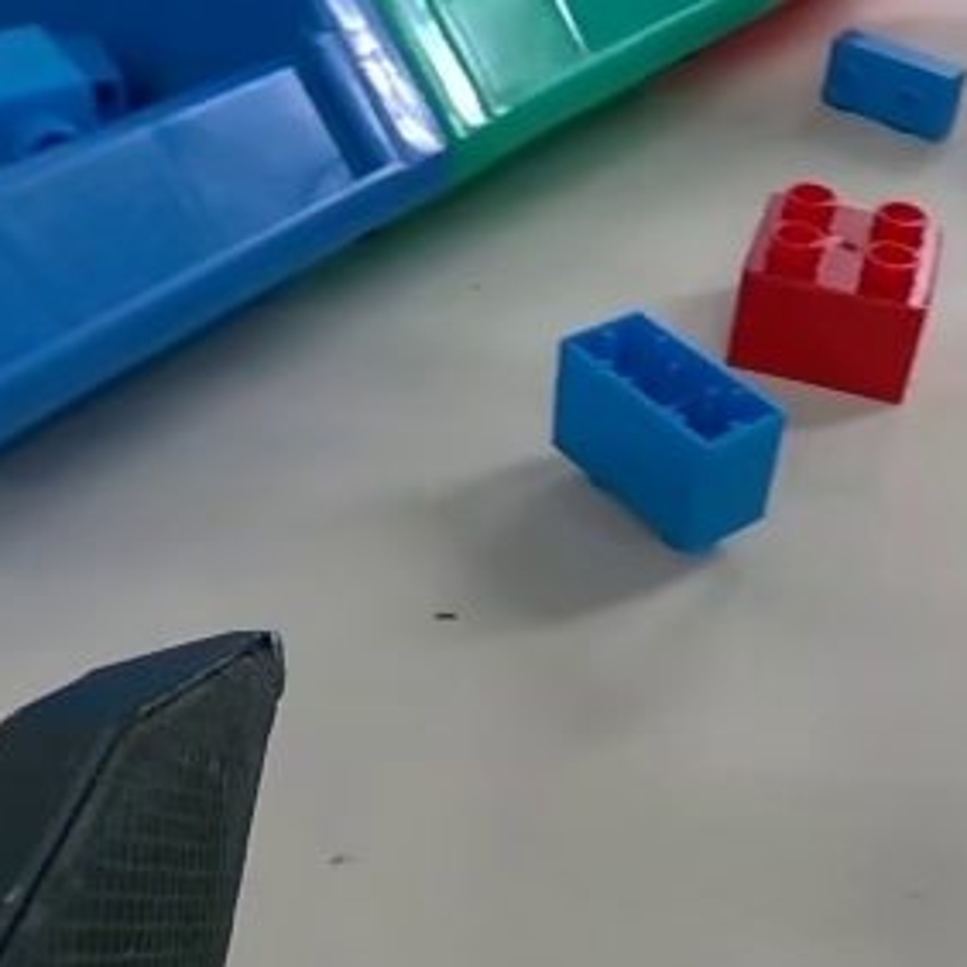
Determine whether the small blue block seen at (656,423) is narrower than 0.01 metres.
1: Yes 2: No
2
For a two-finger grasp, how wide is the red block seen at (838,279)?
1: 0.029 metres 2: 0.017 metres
1
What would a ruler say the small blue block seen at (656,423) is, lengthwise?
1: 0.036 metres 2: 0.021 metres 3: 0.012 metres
1
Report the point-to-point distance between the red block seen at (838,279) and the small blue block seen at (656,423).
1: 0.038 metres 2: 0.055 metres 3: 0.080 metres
2
